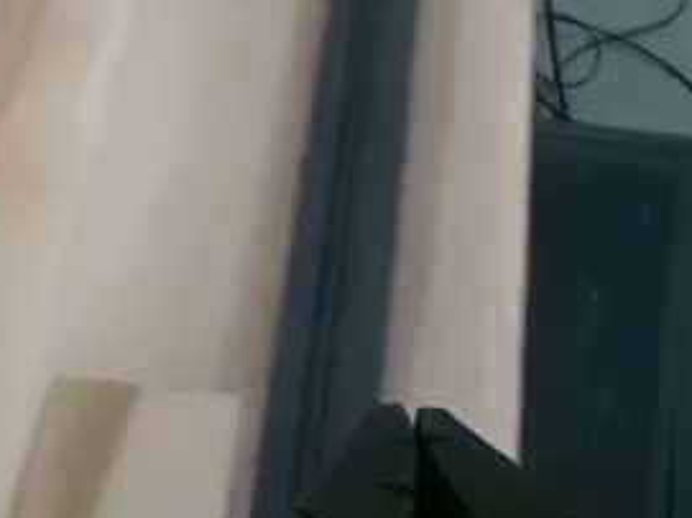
the spot at (302, 8) camera range: 209 millimetres
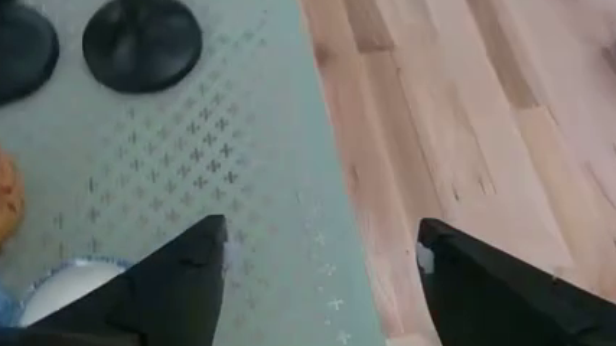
the spot at (201, 182) camera range: 403 millimetres
